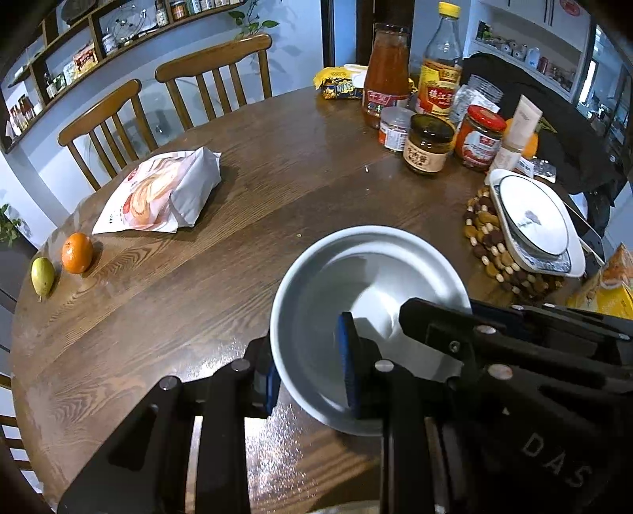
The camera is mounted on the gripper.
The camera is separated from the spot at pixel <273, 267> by 233 mm.
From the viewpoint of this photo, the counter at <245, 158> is 329 mm away.
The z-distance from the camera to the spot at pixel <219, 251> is 245 mm.
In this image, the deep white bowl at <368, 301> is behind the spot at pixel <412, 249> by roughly 28 mm.
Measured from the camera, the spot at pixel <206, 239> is 254 mm away.
